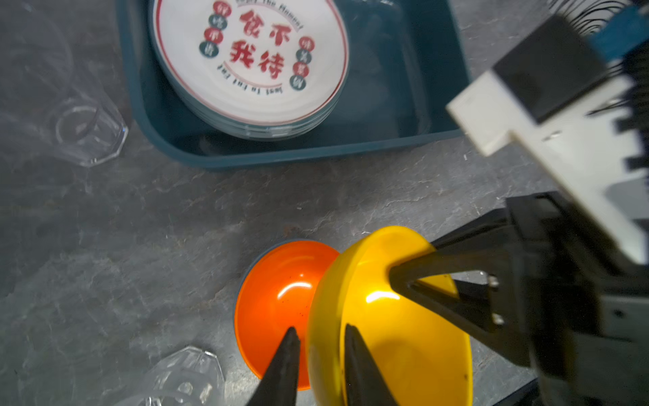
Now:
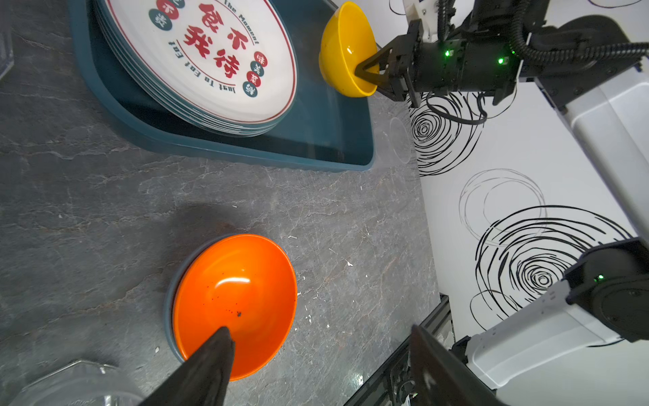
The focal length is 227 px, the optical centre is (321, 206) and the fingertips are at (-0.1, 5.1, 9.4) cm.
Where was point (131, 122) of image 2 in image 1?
[186, 160]
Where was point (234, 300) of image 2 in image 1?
[304, 304]
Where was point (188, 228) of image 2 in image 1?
[258, 235]
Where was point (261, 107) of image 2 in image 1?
[310, 97]
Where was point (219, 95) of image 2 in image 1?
[266, 101]
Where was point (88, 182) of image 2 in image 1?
[180, 207]
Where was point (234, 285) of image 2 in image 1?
[301, 288]
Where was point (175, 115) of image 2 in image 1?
[230, 135]
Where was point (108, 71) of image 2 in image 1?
[176, 112]
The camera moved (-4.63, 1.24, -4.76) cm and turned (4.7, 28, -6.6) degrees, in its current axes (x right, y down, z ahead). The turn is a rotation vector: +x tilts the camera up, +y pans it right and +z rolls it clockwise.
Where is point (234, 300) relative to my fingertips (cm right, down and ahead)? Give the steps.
Match in image 1: (304, 304)
Lens distortion: small
Corrected for the turn = (304, 304) rotated by (-4.7, -28, 6.6) degrees = (157, 339)
Disparity in x = 157 - 234 = -77 px
Pixels from centre = 157 - 321 = -164 px
Depth = (focal length · move right - pixels from centre · move ahead) / disparity = (227 · (-4.63) - (-164) · (-4.76)) / (-77) = (-1051.01 - 780.64) / (-77) = -1831.65 / (-77) = 23.8 cm
Right of the camera ≈ -9.2 cm
Down from the camera ≈ 9.2 cm
From the fingertips = (right, down, depth) - fingertips = (-9.2, 9.2, 23.8) - (-0.1, 5.1, 9.4) = (-9.1, 4.1, 14.4) cm
If I closed now, would that point be between the fingertips? no
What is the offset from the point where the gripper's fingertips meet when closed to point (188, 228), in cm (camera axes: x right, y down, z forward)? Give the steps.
Match in image 1: (258, 235)
Lens distortion: small
Corrected for the turn = (258, 235) rotated by (-4.7, -28, 6.6) degrees = (97, 250)
Disparity in x = 97 - 188 = -91 px
Pixels from centre = 97 - 321 = -224 px
Depth = (focal length · move right - pixels from centre · move ahead) / disparity = (227 · (-4.63) - (-224) · (-4.76)) / (-91) = (-1051.01 - 1066.24) / (-91) = -2117.25 / (-91) = 23.3 cm
Right of the camera ≈ -13.7 cm
Down from the camera ≈ 2.0 cm
From the fingertips = (right, down, depth) - fingertips = (-13.7, 2.0, 23.3) - (-0.1, 5.1, 9.4) = (-13.6, -3.1, 13.9) cm
If I closed now, would that point be between the fingertips? no
